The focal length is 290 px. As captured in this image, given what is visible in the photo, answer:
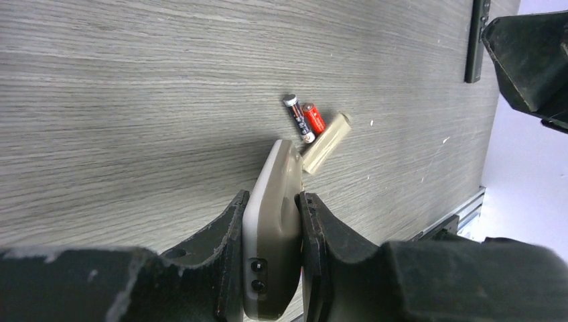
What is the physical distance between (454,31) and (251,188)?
0.38m

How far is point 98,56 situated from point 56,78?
0.80 inches

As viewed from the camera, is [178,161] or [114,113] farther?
[178,161]

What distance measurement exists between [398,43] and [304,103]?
0.15m

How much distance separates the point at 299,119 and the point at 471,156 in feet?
1.74

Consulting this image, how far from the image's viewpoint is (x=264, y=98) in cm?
20.6

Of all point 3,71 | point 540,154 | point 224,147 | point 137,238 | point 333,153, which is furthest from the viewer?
point 540,154

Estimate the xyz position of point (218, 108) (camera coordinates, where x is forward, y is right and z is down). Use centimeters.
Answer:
(18.3, -4.2, -3.4)

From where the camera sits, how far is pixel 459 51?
429 mm

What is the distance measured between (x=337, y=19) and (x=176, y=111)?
157mm

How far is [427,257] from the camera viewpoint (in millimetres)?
34

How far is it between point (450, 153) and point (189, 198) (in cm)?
47.0

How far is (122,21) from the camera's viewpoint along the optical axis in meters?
0.14

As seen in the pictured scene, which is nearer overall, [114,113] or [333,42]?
[114,113]

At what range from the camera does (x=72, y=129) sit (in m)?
0.13

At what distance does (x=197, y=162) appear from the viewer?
18.1 centimetres

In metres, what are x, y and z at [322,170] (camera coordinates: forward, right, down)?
(0.267, 0.035, 0.008)

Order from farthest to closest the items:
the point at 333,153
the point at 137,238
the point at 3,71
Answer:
the point at 333,153
the point at 137,238
the point at 3,71

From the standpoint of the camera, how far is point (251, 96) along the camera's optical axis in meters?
0.20

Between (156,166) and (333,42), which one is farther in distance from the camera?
(333,42)

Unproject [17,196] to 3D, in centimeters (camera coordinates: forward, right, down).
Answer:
(12.6, -11.8, 1.5)

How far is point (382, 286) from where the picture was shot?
0.04m

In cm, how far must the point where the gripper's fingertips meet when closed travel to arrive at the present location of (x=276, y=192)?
3.2

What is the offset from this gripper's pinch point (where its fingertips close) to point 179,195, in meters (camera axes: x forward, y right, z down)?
(0.028, -0.061, 0.003)

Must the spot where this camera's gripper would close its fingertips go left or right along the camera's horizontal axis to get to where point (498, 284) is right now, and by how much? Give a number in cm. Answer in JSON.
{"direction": "right", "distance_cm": 2.7}

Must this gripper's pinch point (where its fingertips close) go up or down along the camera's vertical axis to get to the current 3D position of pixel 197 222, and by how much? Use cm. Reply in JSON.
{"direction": "down", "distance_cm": 2.2}

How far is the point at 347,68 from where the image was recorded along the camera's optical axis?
0.857ft
